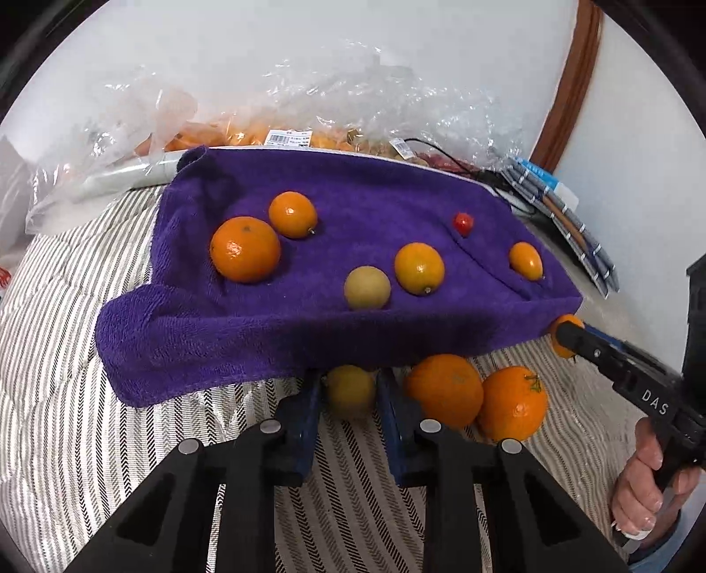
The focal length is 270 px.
what is distance of the surface at (354,322) to the camera About 11.2 cm
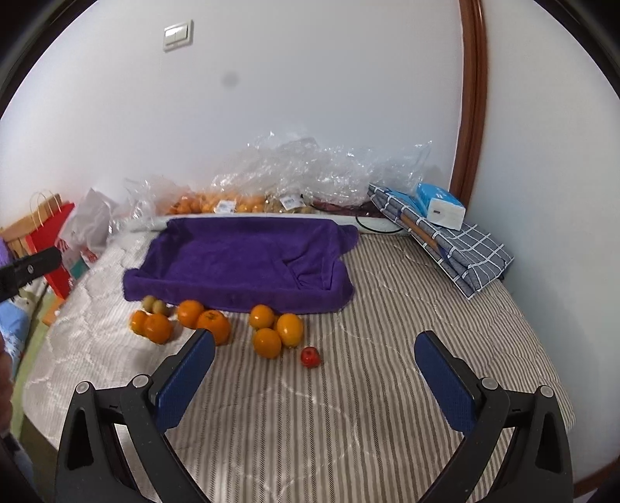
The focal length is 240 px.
what is distance of the surface at (169,111) to the camera About 45.3 cm
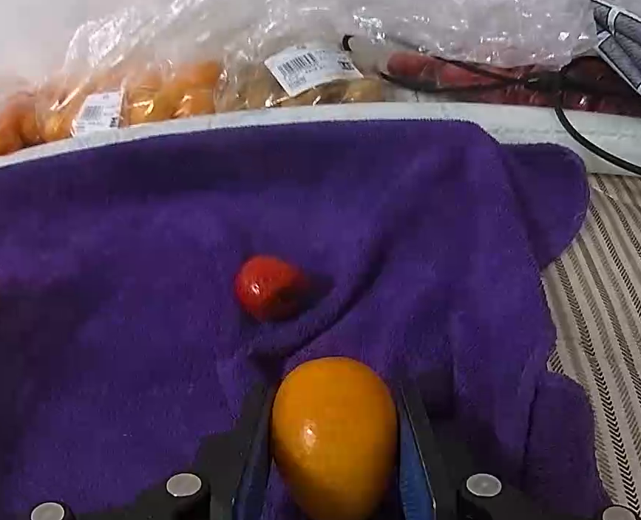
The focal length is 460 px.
what is distance of the surface at (25,228) to the camera About 23.8 cm
